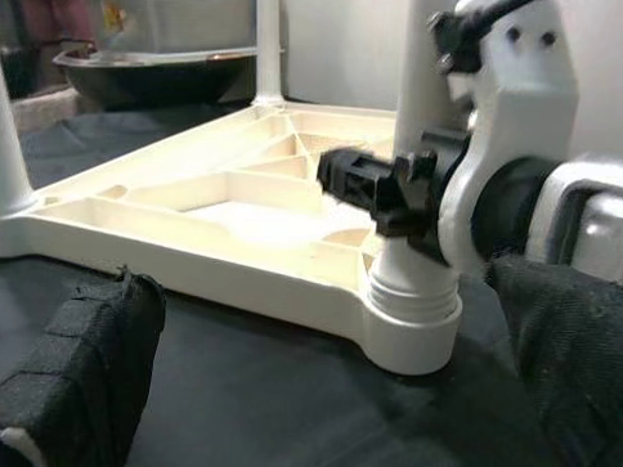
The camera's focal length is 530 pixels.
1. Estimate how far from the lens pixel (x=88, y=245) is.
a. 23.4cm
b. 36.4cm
b. 36.4cm
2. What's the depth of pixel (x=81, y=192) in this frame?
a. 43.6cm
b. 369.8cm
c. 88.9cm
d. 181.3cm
a. 43.6cm
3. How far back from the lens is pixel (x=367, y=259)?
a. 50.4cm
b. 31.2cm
b. 31.2cm
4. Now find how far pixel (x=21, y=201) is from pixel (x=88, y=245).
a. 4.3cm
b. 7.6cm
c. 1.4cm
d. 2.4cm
b. 7.6cm
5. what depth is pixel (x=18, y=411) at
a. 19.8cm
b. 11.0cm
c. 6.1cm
c. 6.1cm
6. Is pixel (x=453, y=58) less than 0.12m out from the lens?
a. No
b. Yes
a. No
